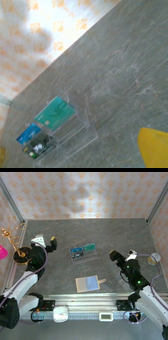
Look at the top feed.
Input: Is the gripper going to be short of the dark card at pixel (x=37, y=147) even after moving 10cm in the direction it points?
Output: yes
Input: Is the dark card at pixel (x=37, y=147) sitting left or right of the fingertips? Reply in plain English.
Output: Hmm, left.
